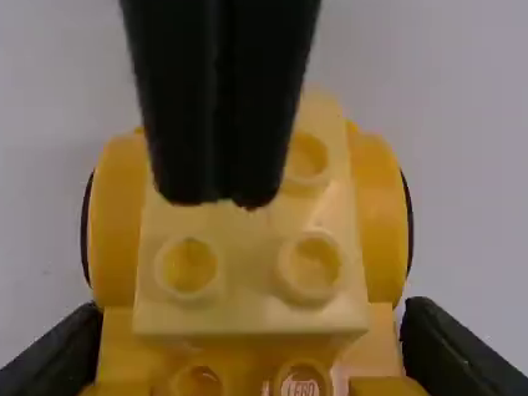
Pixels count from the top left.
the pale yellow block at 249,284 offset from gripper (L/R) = 1 millimetre to the left
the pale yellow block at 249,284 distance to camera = 68 millimetres
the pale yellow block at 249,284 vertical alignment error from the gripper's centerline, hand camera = 26 millimetres up
